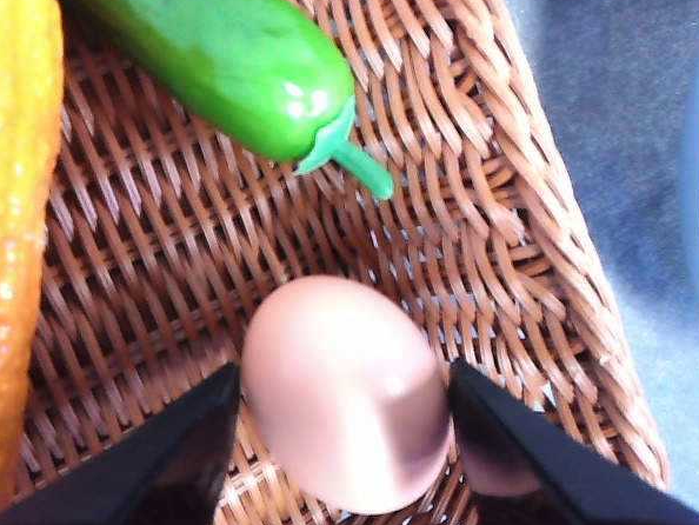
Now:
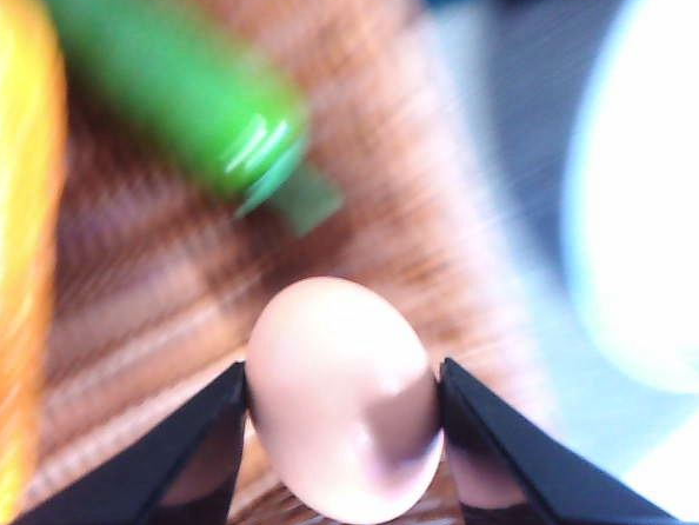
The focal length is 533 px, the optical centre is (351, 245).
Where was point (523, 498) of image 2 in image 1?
on the gripper
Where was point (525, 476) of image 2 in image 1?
on the gripper
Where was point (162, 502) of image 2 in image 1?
on the gripper
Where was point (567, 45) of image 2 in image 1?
[630, 32]
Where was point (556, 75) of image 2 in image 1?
[618, 65]
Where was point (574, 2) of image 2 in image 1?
out of view
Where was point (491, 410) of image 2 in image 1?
on the gripper
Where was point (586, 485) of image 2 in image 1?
on the gripper
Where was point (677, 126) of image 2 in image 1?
out of view
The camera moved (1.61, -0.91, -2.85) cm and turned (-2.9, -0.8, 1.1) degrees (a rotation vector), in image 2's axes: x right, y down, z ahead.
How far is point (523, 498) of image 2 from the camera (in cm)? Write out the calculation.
In image 1: it moves with the camera, so can't triangulate
Depth by eye ~ 7.9 cm
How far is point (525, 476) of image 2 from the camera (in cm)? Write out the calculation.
In image 1: it moves with the camera, so can't triangulate
Depth by eye ~ 7.9 cm
